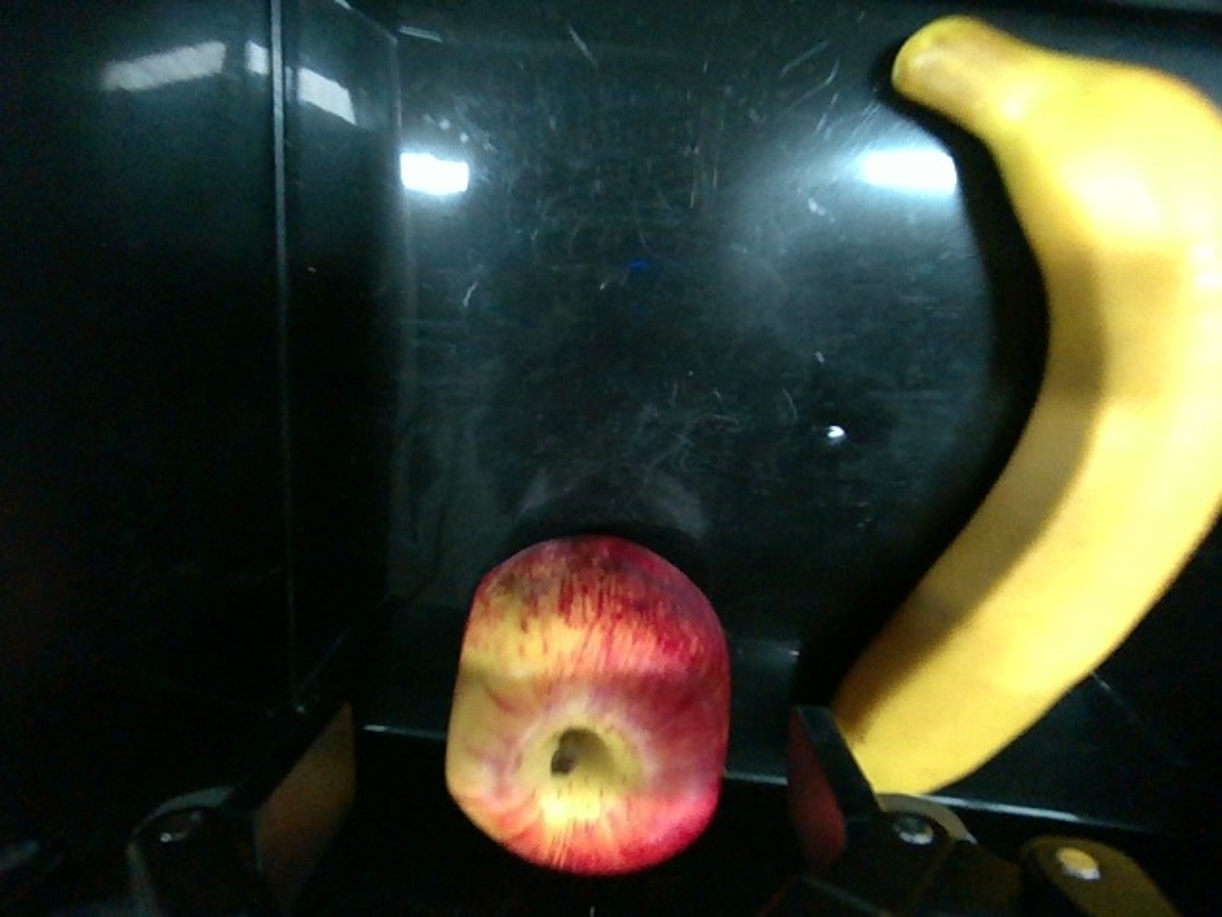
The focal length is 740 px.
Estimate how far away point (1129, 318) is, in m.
0.149
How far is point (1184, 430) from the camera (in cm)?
14.9
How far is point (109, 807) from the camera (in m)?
0.163
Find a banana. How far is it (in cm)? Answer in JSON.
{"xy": [1091, 478], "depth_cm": 15.9}
